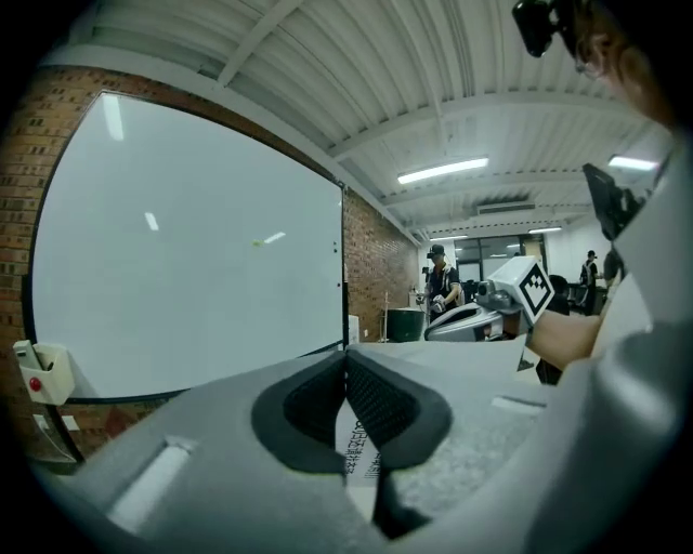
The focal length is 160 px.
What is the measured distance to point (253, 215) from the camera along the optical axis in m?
0.50

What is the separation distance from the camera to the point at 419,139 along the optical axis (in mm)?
1574

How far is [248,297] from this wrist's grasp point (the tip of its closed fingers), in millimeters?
494

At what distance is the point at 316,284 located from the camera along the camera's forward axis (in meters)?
0.72

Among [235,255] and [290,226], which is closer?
[235,255]

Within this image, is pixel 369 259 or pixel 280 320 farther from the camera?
pixel 369 259

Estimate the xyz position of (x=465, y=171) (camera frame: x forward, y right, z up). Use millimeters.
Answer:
(2041, 1914, 1703)

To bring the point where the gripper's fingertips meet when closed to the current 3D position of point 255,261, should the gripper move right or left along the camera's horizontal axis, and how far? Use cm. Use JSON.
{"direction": "left", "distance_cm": 31.5}

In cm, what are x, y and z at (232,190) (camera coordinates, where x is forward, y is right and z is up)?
(43.5, -37.5, 27.9)

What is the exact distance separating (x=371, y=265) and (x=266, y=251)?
206.3 cm

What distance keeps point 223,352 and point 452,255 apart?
5270 millimetres

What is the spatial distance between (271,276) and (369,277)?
1961 mm

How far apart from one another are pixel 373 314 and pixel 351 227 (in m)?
1.31

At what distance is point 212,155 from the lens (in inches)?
14.41

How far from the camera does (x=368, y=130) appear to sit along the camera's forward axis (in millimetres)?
1510

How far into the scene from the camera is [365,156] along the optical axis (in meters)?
1.98

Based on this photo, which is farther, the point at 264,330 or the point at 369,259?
the point at 369,259

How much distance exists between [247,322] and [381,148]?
2413 mm

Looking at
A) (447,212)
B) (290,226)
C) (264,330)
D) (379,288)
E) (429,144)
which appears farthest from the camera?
(447,212)

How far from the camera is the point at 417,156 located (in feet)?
6.22

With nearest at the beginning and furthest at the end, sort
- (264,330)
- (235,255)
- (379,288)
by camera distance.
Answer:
(235,255) < (264,330) < (379,288)

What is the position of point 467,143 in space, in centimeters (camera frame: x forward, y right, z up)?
(147.3, 155.3, 172.2)

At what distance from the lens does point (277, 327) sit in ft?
1.83

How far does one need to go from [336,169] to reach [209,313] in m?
2.11

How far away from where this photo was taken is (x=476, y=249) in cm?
395.6

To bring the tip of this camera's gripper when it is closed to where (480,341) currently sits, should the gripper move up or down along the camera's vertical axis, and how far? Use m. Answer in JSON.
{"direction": "down", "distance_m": 0.030}

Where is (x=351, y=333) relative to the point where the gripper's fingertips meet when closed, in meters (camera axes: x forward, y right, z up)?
(1.199, 0.028, -0.425)
